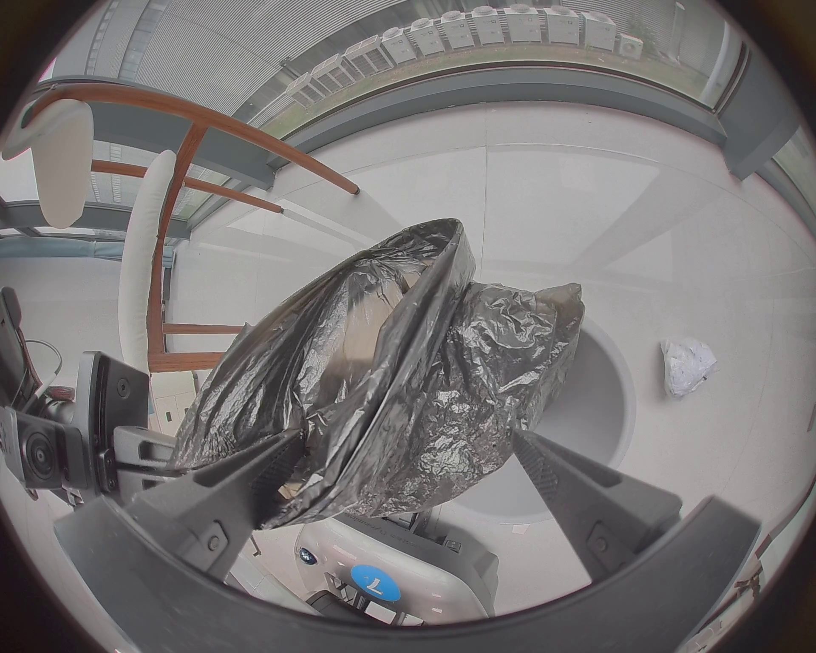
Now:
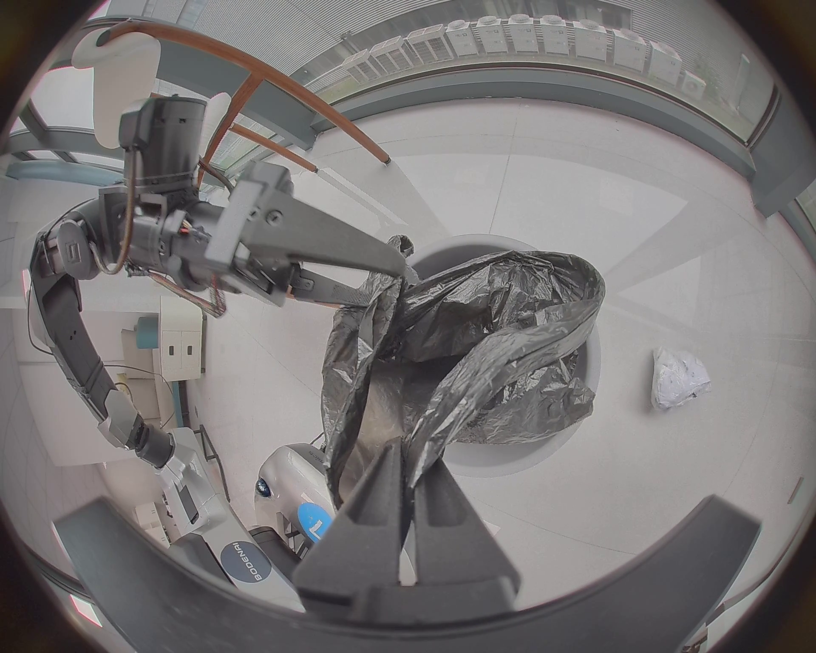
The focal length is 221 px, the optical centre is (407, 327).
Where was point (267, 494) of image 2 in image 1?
[312, 561]
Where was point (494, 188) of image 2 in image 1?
[477, 204]
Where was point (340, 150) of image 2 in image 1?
[303, 185]
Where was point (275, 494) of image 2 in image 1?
[321, 560]
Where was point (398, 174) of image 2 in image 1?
[371, 203]
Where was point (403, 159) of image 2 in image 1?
[371, 187]
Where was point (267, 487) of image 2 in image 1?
[311, 554]
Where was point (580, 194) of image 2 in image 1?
[565, 197]
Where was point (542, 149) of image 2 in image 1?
[518, 155]
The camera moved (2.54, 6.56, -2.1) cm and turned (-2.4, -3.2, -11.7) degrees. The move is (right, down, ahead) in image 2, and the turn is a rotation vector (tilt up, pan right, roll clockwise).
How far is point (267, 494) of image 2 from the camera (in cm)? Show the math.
Match in image 1: (312, 561)
Lens distortion: too large to triangulate
Depth by eye ≈ 34.2 cm
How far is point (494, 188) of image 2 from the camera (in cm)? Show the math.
Match in image 1: (477, 204)
Lens distortion: too large to triangulate
Depth by eye ≈ 39.3 cm
